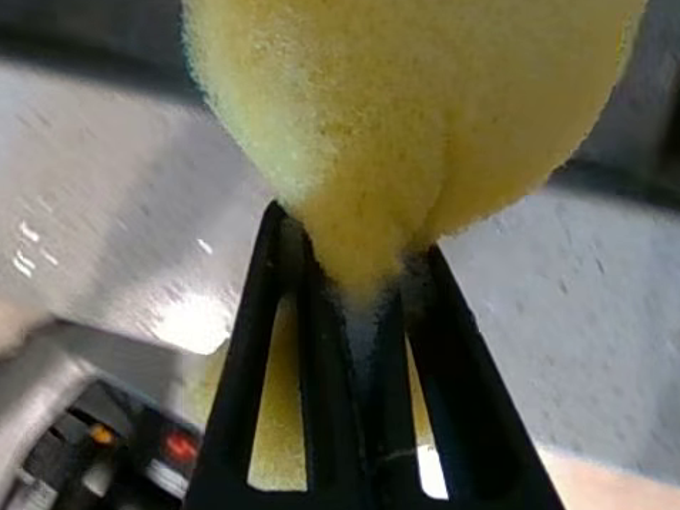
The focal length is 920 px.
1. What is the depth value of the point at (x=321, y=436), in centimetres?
9.1 centimetres.
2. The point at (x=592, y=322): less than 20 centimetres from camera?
No.
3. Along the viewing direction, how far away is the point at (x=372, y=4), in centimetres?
10.0 centimetres.
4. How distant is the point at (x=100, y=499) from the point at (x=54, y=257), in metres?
0.787 metres.
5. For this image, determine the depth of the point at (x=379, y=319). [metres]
0.102 metres.
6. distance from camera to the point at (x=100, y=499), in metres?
1.095 metres.
